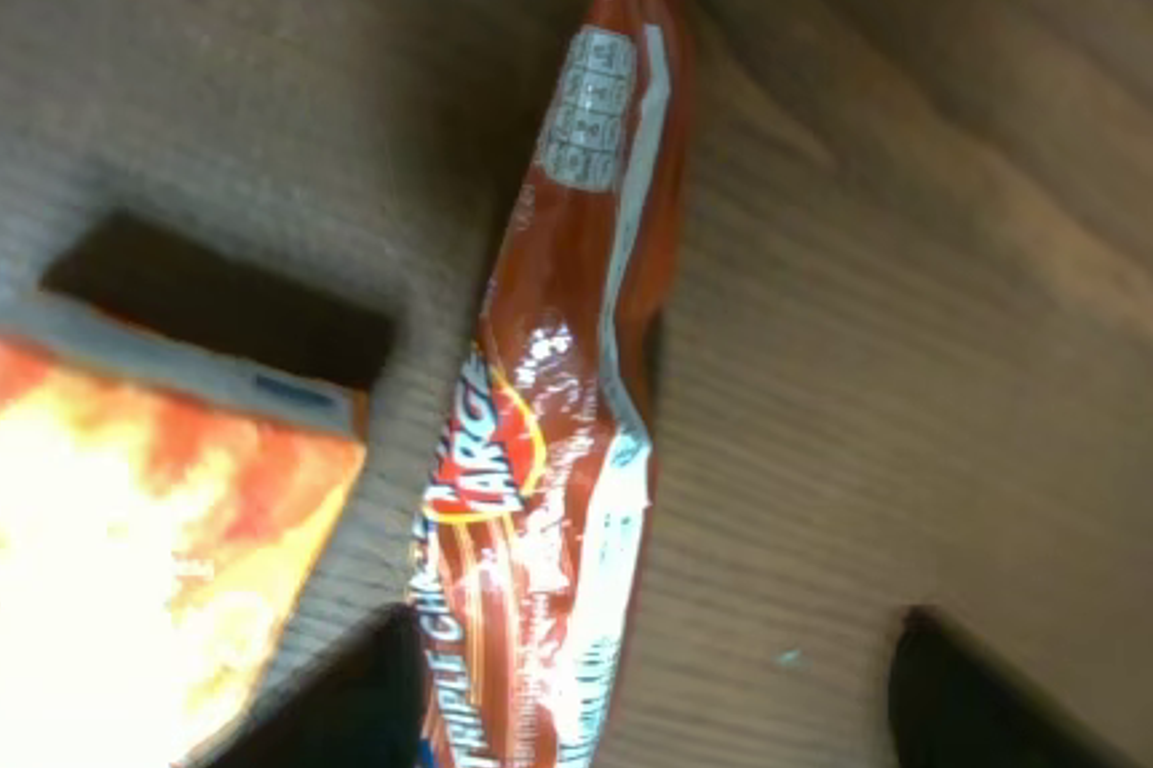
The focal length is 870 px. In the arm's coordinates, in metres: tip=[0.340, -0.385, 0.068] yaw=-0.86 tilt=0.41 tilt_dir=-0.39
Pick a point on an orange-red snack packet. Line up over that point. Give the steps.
Orange-red snack packet: pixel (539, 496)
Going straight down, the gripper lands at: (560, 525)
Gap right in the image: about -0.003 m
Gap up in the image: about 0.004 m
Image right, in the arm's axes = (cos(yaw), sin(yaw)) = (cos(-0.86), sin(-0.86)) = (0.652, -0.758)
Image up, in the arm's axes = (-sin(yaw), cos(yaw)) = (0.758, 0.652)
Move = gap right * image right + gap up * image up = -0.003 * (0.652, -0.758) + 0.004 * (0.758, 0.652) = (0.001, 0.005) m
Target = tip + move = (0.340, -0.385) + (0.001, 0.005) = (0.341, -0.380) m
Length of the move = sqrt(0.001^2 + 0.005^2) = 0.005 m
Lined up before moving (within 0.02 m)? 0.005 < 0.02, so yes
